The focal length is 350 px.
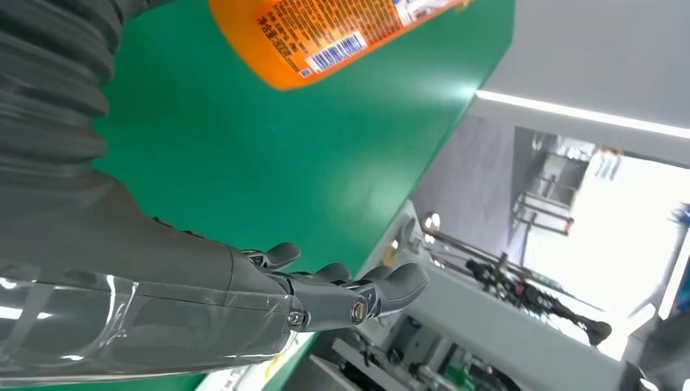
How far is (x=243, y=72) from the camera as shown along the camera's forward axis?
38.1 centimetres

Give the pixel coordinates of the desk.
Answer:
[243,163]
